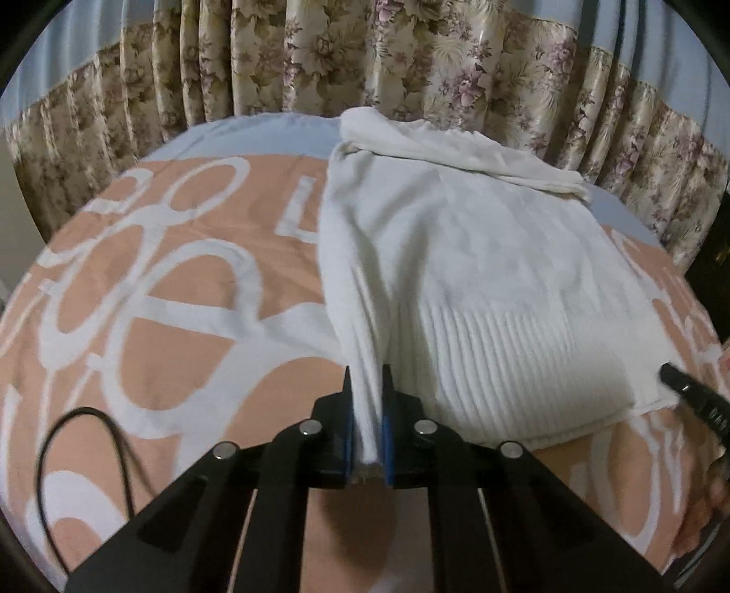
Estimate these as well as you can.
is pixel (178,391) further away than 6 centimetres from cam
yes

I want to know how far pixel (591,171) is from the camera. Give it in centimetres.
54.8

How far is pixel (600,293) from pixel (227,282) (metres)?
0.300

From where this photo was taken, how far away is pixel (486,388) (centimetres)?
13.2

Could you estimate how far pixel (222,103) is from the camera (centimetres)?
56.0

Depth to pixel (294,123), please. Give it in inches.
16.0

